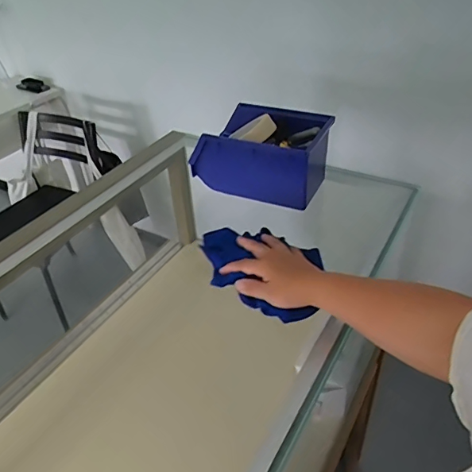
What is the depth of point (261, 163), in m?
0.717
